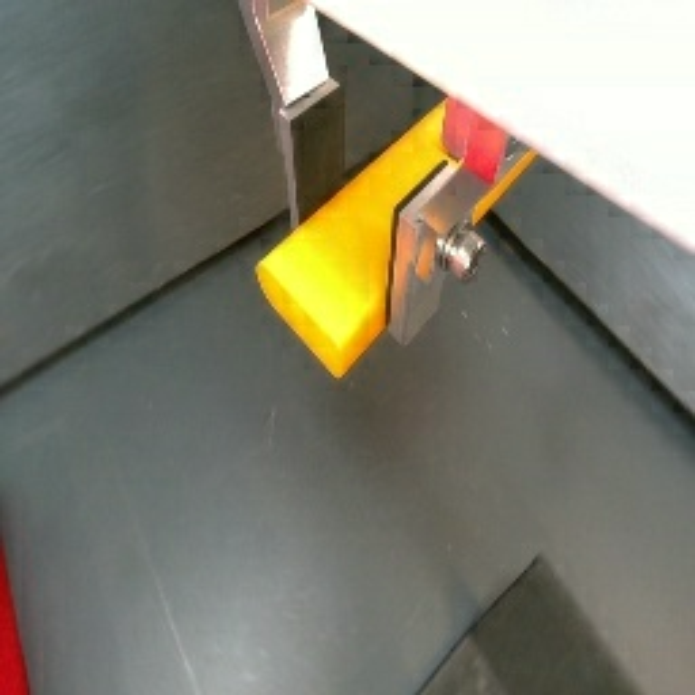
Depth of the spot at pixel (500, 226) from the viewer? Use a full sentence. The depth of the spot at pixel (500, 226) is 28.5 cm.
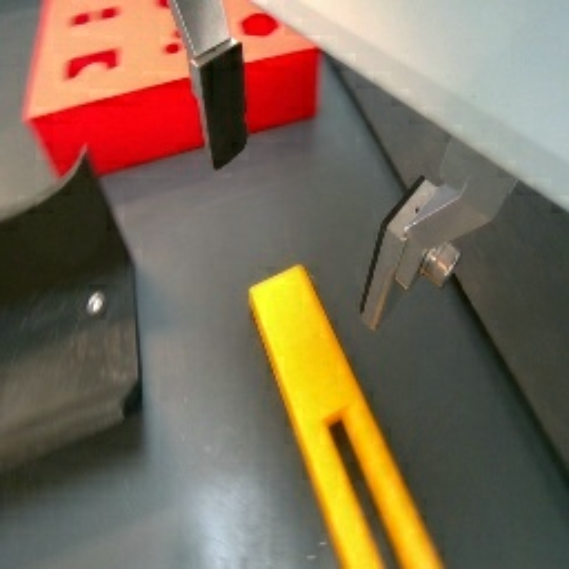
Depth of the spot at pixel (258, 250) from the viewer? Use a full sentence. The depth of the spot at pixel (258, 250) is 25.2 cm.
